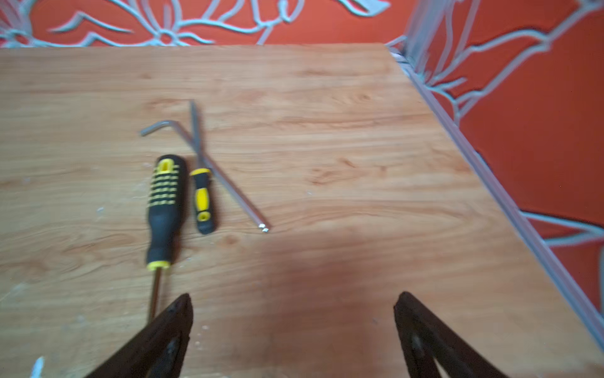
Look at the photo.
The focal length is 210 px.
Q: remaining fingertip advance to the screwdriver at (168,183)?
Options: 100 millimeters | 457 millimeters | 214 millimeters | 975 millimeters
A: 100 millimeters
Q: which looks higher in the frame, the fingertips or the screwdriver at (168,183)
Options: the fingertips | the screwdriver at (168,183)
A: the screwdriver at (168,183)
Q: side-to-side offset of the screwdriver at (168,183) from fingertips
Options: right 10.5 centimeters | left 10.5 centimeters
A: left 10.5 centimeters
